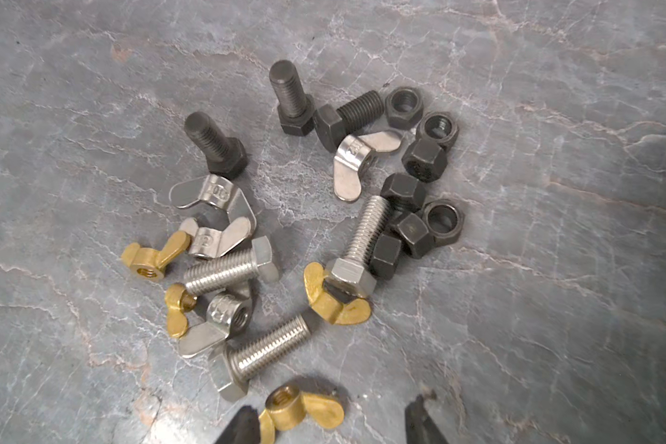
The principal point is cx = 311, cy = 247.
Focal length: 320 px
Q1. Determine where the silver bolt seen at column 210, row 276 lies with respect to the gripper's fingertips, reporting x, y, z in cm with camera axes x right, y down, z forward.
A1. (-6.1, -3.4, 7.5)

